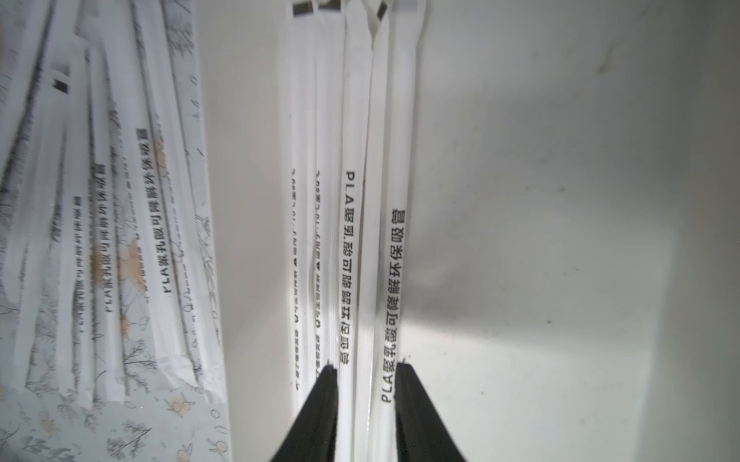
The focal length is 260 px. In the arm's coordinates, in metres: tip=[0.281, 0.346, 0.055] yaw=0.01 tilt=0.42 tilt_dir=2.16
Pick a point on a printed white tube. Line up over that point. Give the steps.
Printed white tube: at (124, 68)
Going straight down, the gripper lands at: (384, 331)
Offset right in the image ~ -0.152 m
Offset up in the image ~ 0.130 m
Image right, in the arm's axes = (cos(yaw), sin(yaw)) = (cos(0.01), sin(0.01)) = (1.000, 0.010)
Image up, in the arm's axes = (-sin(yaw), cos(yaw)) = (-0.010, 1.000)
Move = offset right * image right + offset up * image up = -0.152 * (1.000, 0.010) + 0.130 * (-0.010, 1.000) = (-0.153, 0.128) m
New position = tip + move = (0.281, 0.346) + (-0.153, 0.128) = (0.128, 0.474) m
Distance to move = sqrt((-0.153)**2 + 0.128**2) = 0.199 m
Lined up already (within 0.02 m)? 0.199 >= 0.02, so no
